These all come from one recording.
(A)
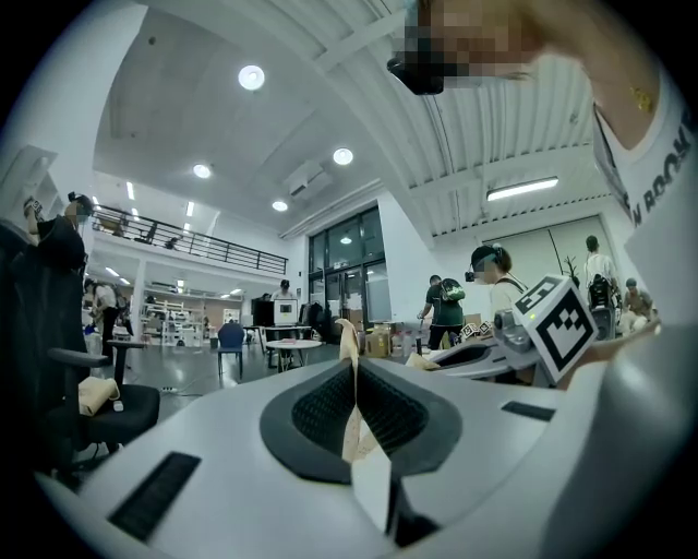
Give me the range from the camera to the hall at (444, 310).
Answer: 2.35 m
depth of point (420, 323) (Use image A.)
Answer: 3.50 m
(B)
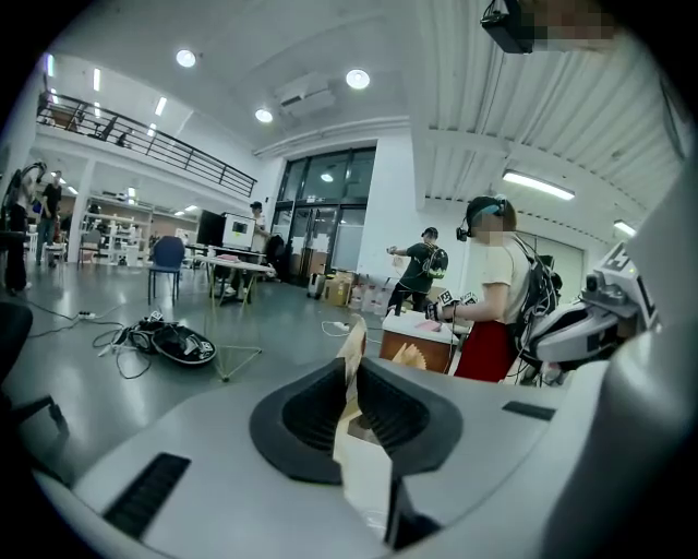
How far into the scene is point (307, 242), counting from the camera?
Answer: 4.68 m
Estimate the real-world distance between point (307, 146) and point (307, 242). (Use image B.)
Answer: 3.14 m
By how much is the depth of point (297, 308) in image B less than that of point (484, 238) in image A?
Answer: 0.53 m
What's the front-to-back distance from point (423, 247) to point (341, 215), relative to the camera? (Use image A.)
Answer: 1.63 m
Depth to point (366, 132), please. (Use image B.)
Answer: 3.69 m
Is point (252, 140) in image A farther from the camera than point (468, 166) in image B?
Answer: Yes
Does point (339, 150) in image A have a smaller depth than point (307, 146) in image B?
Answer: Yes
